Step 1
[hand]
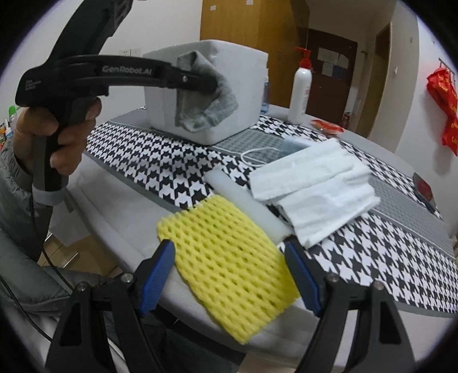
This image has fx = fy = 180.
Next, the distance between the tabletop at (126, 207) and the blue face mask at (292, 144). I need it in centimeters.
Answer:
20.7
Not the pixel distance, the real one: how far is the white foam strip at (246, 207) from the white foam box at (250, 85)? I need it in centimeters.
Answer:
23.2
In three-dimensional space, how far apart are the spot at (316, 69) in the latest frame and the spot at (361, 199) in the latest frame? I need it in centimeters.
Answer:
390.3
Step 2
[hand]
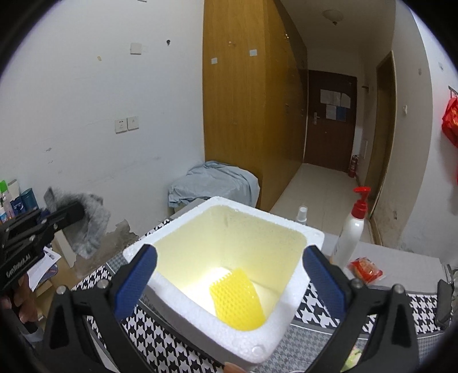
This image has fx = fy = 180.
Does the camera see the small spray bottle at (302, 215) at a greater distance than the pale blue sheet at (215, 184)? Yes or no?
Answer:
No.
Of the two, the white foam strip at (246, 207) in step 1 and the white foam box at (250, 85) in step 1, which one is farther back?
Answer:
white foam box
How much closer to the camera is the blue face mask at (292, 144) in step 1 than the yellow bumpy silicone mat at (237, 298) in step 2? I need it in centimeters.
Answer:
3.3
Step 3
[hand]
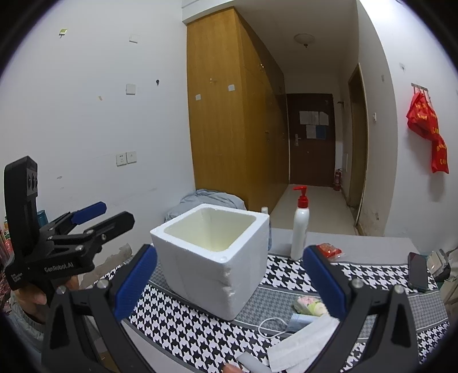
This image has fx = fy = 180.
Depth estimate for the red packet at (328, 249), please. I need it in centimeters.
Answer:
41.4
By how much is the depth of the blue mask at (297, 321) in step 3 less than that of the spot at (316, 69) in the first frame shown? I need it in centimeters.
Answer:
234.0
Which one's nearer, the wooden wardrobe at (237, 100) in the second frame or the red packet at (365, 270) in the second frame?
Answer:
red packet
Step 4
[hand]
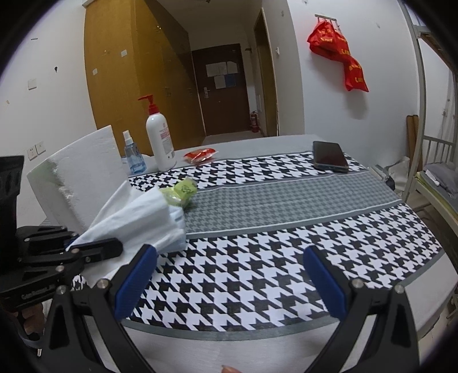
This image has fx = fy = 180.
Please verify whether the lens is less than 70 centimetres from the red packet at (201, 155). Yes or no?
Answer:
Yes.
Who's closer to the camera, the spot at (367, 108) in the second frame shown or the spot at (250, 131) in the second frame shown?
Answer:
spot at (250, 131) in the second frame shown
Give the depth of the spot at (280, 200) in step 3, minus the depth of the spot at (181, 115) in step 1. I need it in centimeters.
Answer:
279.6
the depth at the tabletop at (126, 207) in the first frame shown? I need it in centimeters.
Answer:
16.2
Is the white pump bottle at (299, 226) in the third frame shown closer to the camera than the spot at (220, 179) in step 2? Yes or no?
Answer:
Yes.
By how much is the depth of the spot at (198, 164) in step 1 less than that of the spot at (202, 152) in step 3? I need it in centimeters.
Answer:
145.5
